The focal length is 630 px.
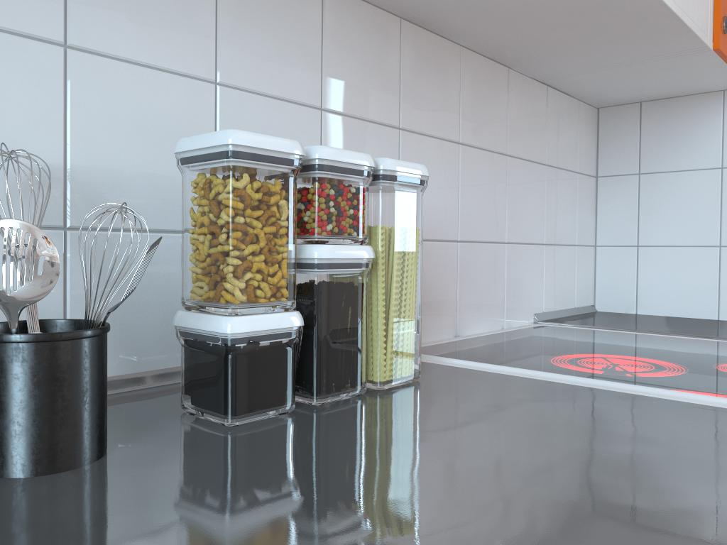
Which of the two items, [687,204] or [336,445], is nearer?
[336,445]

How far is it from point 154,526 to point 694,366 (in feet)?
2.62

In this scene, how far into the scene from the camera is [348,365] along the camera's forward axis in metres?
0.66

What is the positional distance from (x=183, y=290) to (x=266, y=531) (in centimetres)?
29

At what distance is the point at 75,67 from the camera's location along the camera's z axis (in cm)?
65

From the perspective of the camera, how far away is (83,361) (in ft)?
1.47

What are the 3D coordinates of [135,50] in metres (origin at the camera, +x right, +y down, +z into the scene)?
(-0.23, -0.24, 0.70)

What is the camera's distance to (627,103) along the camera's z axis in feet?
5.38

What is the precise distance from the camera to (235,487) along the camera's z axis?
0.41 meters

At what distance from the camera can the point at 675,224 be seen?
5.14 feet

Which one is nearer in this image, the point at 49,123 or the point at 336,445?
the point at 336,445

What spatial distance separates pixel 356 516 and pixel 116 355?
0.42 m

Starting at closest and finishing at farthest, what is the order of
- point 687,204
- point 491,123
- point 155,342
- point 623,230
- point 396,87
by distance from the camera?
1. point 155,342
2. point 396,87
3. point 491,123
4. point 687,204
5. point 623,230

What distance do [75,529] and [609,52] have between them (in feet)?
4.06

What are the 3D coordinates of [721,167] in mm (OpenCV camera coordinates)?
(900, -233, 1502)

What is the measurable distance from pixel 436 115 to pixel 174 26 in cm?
54

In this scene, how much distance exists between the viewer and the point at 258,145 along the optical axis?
56 centimetres

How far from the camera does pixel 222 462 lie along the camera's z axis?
46 centimetres

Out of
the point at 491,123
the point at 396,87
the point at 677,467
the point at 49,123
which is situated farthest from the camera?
the point at 491,123

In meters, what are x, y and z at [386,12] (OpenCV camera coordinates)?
(0.07, -0.41, 1.02)

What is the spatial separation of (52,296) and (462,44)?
2.88 feet

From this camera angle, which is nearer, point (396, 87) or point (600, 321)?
point (396, 87)

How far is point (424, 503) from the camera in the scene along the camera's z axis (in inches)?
15.4
